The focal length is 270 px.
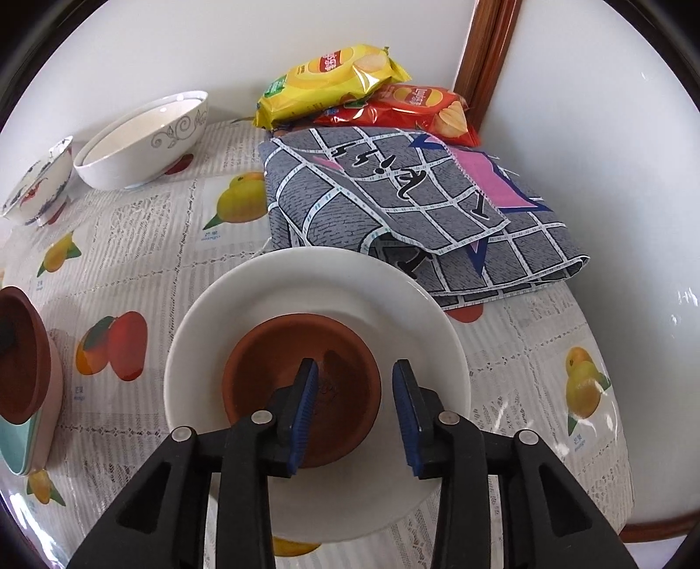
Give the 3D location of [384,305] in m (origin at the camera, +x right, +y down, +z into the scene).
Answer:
(0.013, 0.003, 0.124)

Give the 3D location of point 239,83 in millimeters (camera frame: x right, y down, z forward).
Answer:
(-180, -332, 288)

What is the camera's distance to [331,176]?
0.156 m

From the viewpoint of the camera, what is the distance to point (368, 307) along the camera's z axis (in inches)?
4.98

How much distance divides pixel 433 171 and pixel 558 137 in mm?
271

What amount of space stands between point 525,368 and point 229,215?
269mm

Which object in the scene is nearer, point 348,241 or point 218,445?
point 218,445

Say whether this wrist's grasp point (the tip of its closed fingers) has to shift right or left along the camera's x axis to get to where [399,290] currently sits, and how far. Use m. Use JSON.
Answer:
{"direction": "right", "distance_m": 0.018}

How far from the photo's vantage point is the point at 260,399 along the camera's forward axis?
0.357ft

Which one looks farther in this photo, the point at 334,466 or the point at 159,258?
the point at 159,258

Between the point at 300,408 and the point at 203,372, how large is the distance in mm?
49

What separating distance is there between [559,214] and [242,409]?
1.481ft

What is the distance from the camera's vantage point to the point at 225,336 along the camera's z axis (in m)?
0.109

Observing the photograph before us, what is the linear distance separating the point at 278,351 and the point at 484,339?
0.139m

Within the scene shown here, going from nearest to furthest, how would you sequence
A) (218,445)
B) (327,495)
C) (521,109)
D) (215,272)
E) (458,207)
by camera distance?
(218,445)
(327,495)
(215,272)
(458,207)
(521,109)

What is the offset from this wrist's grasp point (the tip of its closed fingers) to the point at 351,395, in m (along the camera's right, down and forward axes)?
(-0.003, 0.006, -0.017)

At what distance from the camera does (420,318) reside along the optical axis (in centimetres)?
11.7

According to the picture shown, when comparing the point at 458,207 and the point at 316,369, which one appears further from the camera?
the point at 458,207

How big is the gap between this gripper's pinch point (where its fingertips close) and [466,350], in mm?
83

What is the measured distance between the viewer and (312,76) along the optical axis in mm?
234

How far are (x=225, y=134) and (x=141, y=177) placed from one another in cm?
14.1

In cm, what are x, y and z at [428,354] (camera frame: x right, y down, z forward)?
(3.2, 2.4, 11.5)

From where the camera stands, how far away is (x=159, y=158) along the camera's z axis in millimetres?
196

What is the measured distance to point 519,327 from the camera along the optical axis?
184 millimetres

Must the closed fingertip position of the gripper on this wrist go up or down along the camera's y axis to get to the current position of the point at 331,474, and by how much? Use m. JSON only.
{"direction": "down", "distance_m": 0.040}

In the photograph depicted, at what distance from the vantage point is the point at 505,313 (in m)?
0.189

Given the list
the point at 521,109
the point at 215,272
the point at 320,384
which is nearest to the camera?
the point at 320,384
